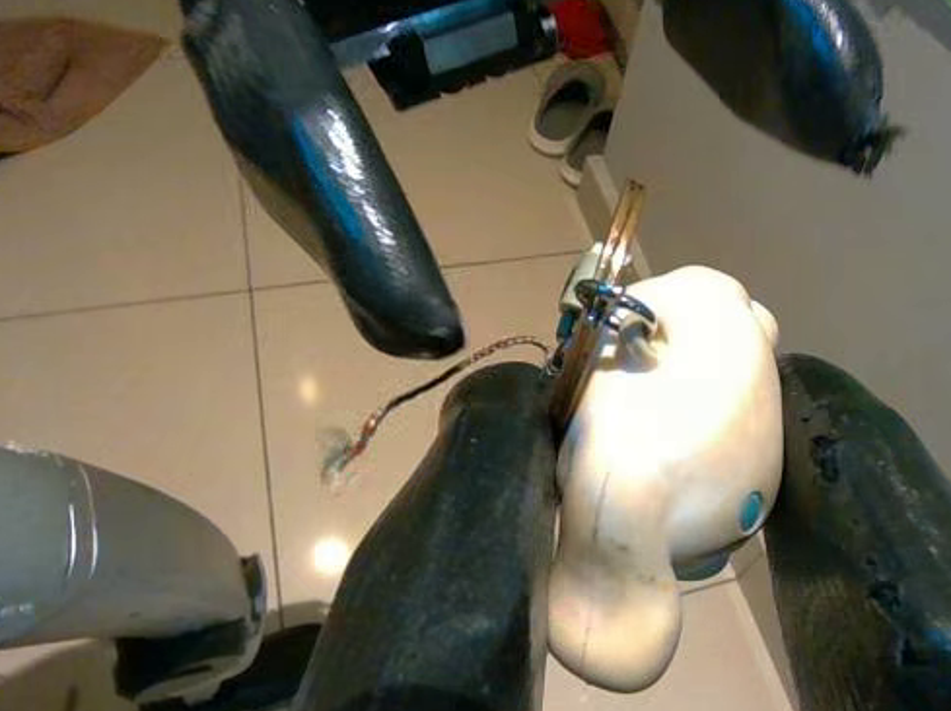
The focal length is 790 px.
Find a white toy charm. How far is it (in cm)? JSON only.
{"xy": [669, 451], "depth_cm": 7.7}
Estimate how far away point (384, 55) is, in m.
0.140
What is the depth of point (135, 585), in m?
0.422
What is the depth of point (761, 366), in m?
0.084
